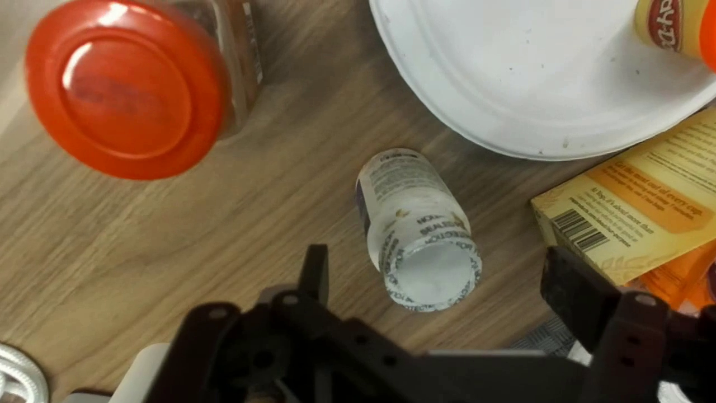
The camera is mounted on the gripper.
Seen from the camera, the spot at [150, 258] lies at a depth of 24 cm.
Seen from the camera, the yellow box at [637, 196] lies at a depth of 21 cm.
Seen from the camera, the spot at [83, 208] lies at a depth of 22 cm.
Seen from the camera, the small white sealed bottle at [416, 207] lies at a depth of 17 cm.
